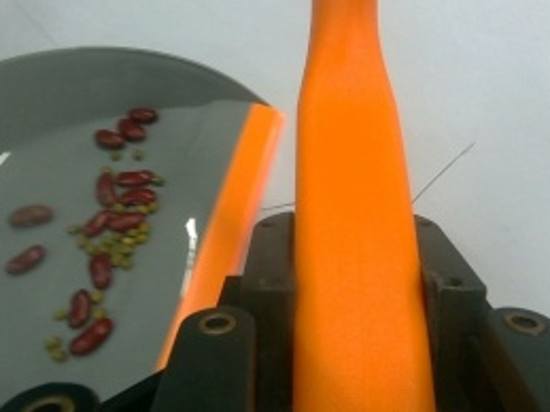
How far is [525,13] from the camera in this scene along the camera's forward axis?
0.273m

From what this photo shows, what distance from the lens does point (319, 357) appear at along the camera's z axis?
7.5cm

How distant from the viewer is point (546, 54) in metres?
0.252

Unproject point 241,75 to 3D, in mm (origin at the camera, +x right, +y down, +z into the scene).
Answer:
(-18, -71, 256)

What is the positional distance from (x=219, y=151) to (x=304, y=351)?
159 mm

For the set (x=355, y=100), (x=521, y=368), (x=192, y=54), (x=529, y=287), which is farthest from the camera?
(x=192, y=54)

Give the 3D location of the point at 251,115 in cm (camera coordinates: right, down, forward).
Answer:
(-1.1, -4.4, 22.9)

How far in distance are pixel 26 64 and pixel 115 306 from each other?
122 mm

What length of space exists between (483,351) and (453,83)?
0.668 feet

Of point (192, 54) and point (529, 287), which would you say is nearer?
point (529, 287)

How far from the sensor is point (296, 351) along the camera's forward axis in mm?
79

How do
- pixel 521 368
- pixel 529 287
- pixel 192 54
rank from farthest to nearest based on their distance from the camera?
1. pixel 192 54
2. pixel 529 287
3. pixel 521 368

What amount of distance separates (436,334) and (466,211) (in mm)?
135

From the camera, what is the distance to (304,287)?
3.25 inches

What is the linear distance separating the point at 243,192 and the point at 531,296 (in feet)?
0.410

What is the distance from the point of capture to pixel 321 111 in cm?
10.5

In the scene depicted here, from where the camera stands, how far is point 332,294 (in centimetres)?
8.1

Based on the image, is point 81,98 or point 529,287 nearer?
point 529,287

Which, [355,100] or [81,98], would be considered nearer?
[355,100]

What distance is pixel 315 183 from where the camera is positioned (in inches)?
3.70

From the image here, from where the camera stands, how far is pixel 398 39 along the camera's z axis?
0.869 feet

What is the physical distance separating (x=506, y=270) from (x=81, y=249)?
177 mm

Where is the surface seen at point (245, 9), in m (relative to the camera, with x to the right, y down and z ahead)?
(-0.018, -0.121, 0.290)
